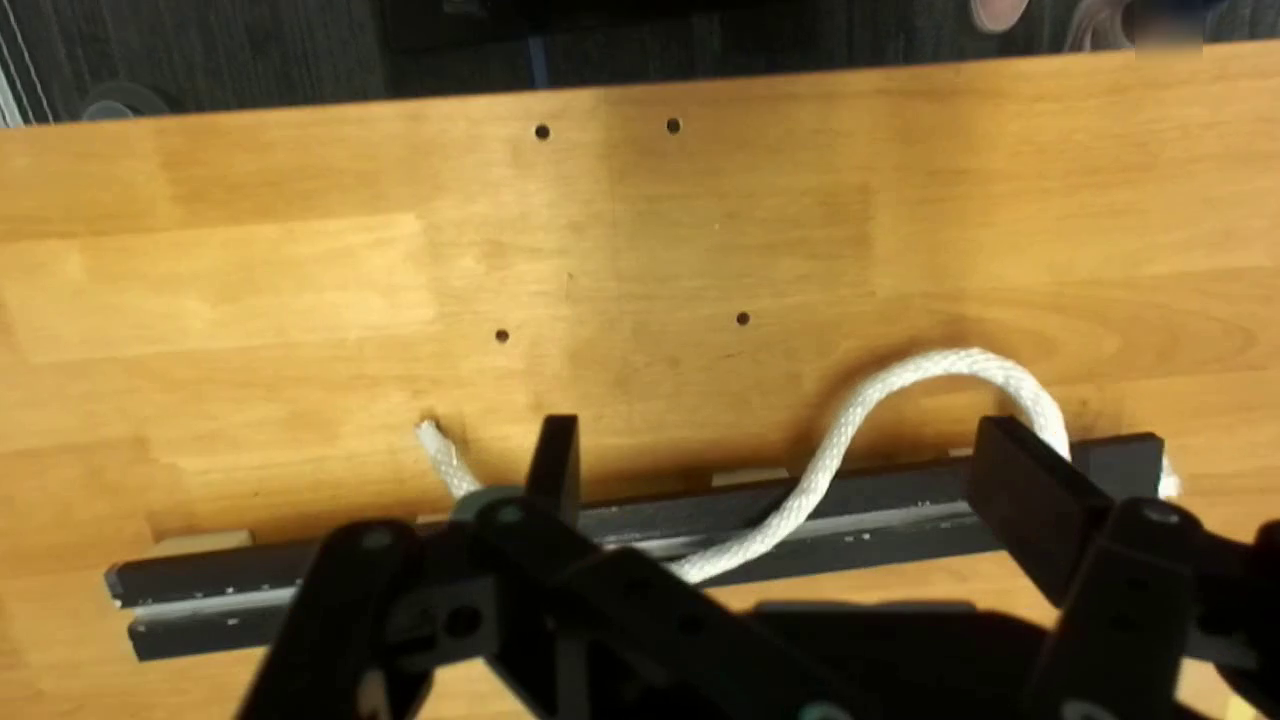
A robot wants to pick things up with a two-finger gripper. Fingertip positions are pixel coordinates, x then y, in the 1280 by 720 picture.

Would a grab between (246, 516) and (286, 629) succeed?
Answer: Yes

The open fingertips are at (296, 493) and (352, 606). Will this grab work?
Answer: No

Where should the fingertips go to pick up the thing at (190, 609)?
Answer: [[214, 520], [276, 630]]

